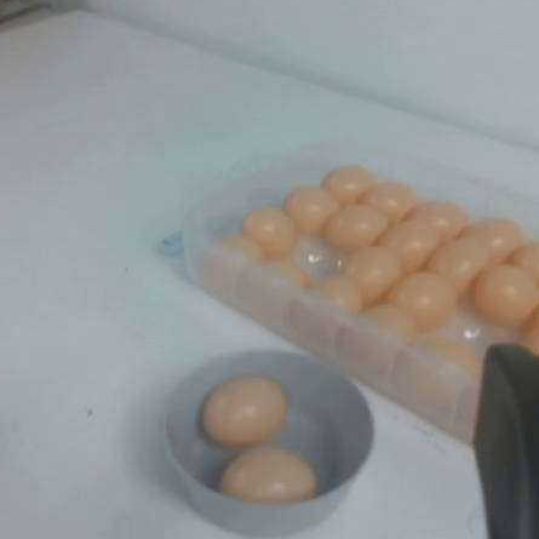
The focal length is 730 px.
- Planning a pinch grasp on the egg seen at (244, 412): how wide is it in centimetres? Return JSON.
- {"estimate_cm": 5.1}
